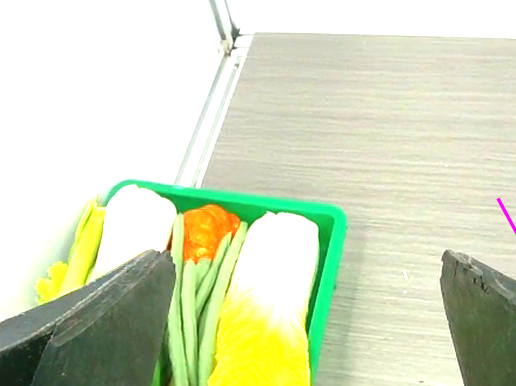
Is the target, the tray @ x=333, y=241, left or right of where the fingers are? right
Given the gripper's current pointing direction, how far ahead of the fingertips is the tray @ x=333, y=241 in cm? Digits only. 15.9
